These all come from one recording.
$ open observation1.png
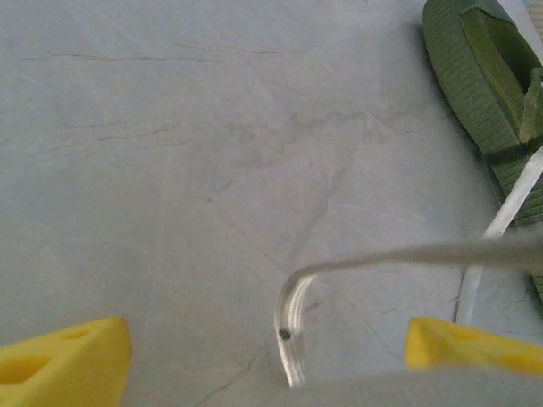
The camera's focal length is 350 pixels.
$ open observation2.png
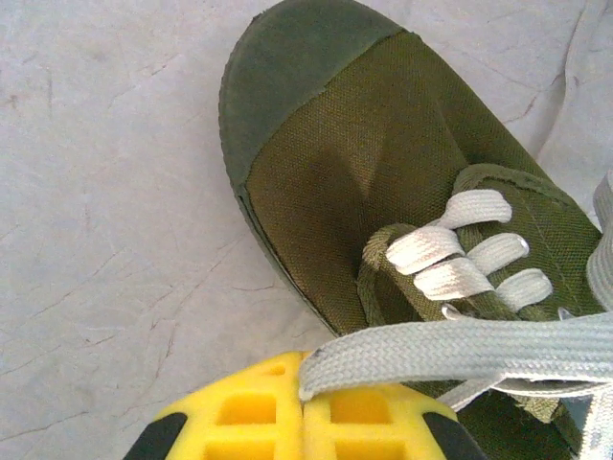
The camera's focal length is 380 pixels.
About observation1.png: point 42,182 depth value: 10.0 centimetres
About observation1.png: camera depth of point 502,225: 19.8 centimetres
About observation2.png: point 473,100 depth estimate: 13.7 centimetres
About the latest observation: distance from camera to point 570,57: 18.8 centimetres
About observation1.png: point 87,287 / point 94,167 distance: 3.7 centimetres
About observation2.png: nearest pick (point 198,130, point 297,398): Point 297,398
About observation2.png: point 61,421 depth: 13.9 centimetres
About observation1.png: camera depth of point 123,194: 11.2 centimetres
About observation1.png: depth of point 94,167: 10.9 centimetres
